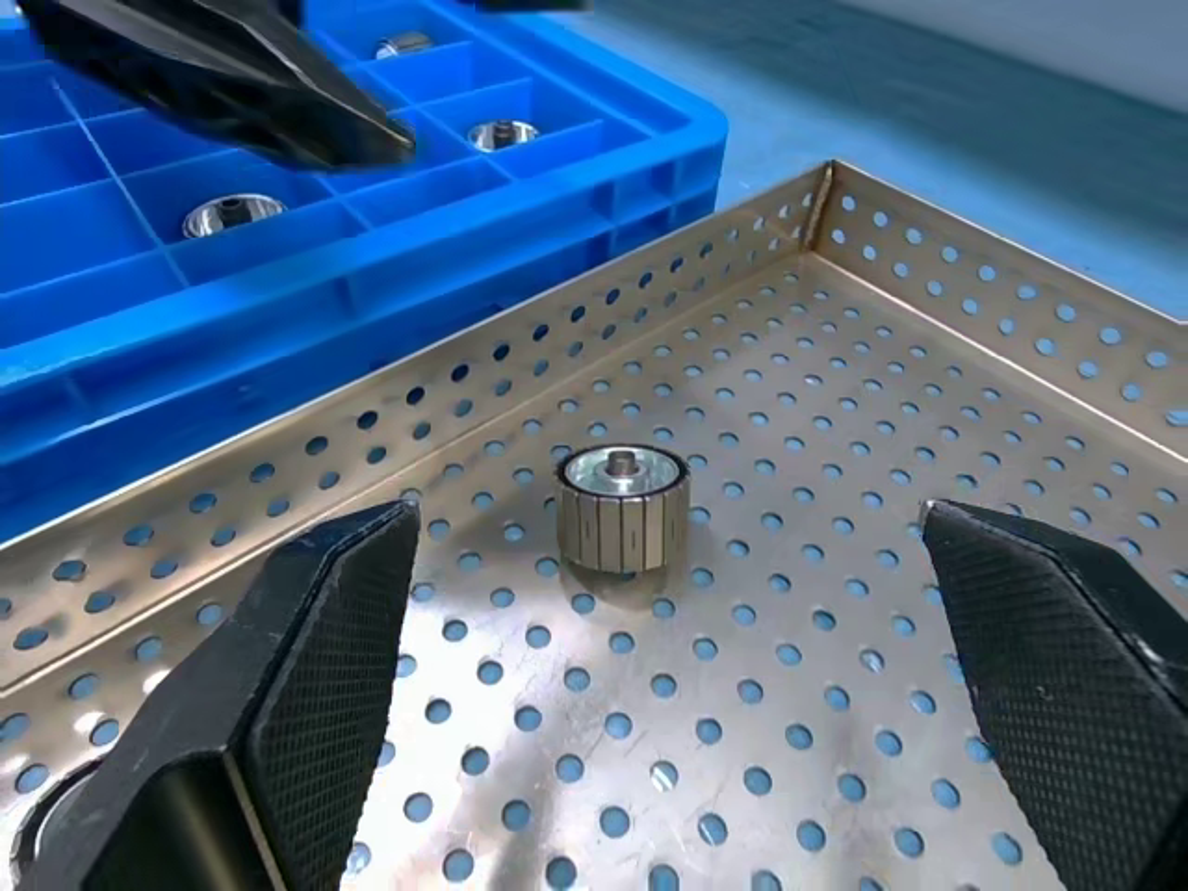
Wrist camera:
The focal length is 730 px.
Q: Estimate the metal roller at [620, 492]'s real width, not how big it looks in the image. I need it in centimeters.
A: 3.1cm, roughly.
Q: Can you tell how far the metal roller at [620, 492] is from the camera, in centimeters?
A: About 18.1cm from the camera.
